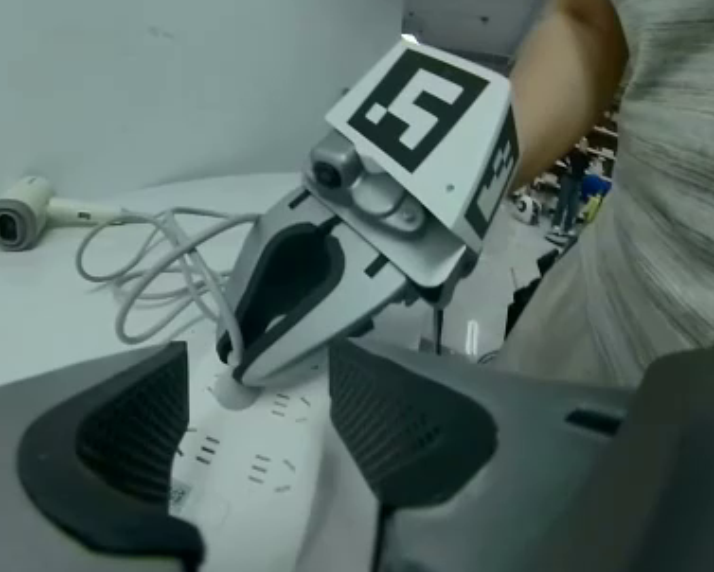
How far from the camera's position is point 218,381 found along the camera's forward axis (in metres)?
0.17

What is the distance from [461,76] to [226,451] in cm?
21.9

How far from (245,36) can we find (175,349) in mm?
763

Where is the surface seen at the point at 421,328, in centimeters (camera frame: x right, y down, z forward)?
(6.8, 4.5, 32.0)

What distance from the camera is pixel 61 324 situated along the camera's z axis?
0.562ft

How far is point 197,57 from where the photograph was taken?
0.40 m

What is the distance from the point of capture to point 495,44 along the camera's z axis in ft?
11.79

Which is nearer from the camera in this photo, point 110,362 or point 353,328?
point 110,362

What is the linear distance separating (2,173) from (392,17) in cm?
213.0

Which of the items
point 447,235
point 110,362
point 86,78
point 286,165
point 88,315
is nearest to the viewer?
point 110,362

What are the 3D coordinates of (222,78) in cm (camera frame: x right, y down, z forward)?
(-28.7, -47.2, 48.8)

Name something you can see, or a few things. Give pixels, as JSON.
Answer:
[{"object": "power strip", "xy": [256, 487]}]

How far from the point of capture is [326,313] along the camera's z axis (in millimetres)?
141

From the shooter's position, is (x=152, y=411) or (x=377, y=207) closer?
(x=152, y=411)

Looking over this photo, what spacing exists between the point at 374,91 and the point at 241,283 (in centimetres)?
12.8

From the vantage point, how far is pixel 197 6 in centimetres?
33.2

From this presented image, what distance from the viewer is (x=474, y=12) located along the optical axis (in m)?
2.97

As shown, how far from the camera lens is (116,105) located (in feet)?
0.98
